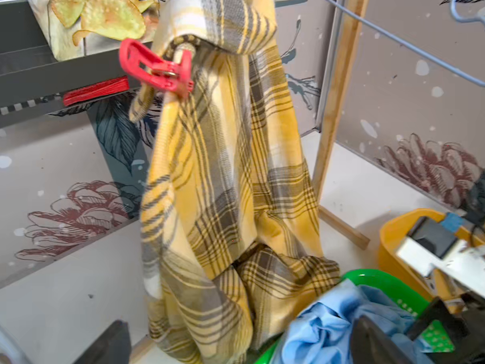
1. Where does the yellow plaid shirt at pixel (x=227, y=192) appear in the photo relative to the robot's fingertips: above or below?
The yellow plaid shirt at pixel (x=227, y=192) appears above the robot's fingertips in the photo.
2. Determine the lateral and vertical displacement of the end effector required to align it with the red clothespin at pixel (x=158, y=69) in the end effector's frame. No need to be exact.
The alignment correction needed for the red clothespin at pixel (x=158, y=69) in gripper coordinates is 4 centimetres to the left and 7 centimetres up.
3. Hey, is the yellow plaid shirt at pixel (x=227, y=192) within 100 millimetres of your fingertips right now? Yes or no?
no
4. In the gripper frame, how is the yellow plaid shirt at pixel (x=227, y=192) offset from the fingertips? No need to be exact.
It's 1 centimetre to the left, 5 centimetres down and 18 centimetres forward in the gripper's frame.
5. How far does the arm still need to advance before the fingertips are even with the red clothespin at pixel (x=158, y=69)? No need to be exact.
7 centimetres from the fingertips.
